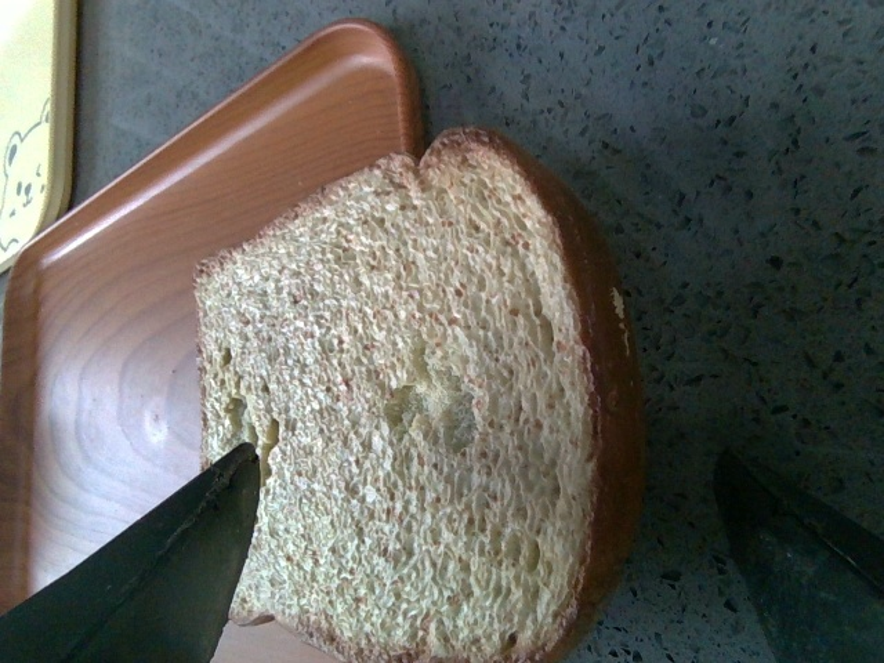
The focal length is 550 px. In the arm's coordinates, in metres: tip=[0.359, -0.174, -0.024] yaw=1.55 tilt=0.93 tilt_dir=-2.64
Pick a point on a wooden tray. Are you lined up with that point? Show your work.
Wooden tray: at (100, 394)
Spot straight below the gripper: (485, 461)
Offset right in the image ≈ -0.224 m
Offset up in the image ≈ 0.030 m
Image right, in the arm's axes = (cos(yaw), sin(yaw)) = (cos(1.55), sin(1.55)) = (0.021, 1.000)
Image up, in the arm's axes = (-sin(yaw), cos(yaw)) = (-1.000, 0.021)
Move = offset right · image right + offset up · image up = -0.224 · (0.021, 1.000) + 0.030 · (-1.000, 0.021) = (-0.035, -0.223) m
Target = tip + move = (0.359, -0.174) + (-0.035, -0.223) = (0.324, -0.397) m
Length of the move = √((-0.035)² + (-0.223)²) = 0.226 m
Lined up (within 0.02 m)? 0.226 ≥ 0.02, so no
